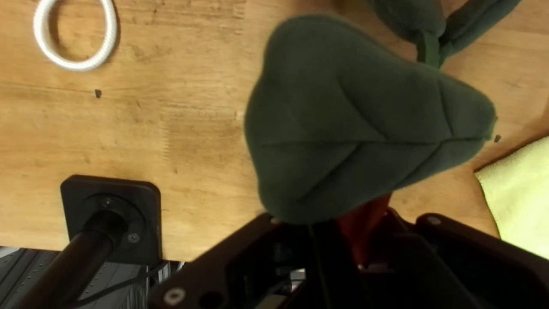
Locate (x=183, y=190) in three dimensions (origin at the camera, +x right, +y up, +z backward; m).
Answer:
(-0.076, -0.028, -0.261)

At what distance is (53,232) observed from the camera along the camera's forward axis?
0.279 meters

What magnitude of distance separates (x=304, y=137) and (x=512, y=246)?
0.268ft

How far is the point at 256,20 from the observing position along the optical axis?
208 millimetres

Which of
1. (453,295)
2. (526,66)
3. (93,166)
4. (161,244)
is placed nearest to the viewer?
(453,295)

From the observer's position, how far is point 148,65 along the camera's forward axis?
0.723 feet

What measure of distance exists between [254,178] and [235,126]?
46mm

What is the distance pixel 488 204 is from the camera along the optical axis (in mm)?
256

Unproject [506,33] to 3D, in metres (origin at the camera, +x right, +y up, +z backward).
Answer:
(0.153, 0.081, -0.209)

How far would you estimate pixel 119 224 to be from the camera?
0.816 ft

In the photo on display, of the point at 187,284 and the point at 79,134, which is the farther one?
the point at 79,134

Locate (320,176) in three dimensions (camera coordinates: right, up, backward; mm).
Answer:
(13, -6, -88)

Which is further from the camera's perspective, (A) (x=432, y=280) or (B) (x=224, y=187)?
(B) (x=224, y=187)

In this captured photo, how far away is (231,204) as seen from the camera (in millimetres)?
266

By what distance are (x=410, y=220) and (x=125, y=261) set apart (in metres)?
0.246

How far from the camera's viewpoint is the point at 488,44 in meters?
0.211

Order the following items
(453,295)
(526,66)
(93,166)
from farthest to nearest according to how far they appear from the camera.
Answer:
(93,166)
(526,66)
(453,295)

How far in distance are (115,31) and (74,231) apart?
0.167 meters

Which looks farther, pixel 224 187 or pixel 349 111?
pixel 224 187

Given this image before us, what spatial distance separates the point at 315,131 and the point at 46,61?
224mm

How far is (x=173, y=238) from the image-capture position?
0.280 m

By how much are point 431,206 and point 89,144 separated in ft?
0.919

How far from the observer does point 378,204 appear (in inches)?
4.17
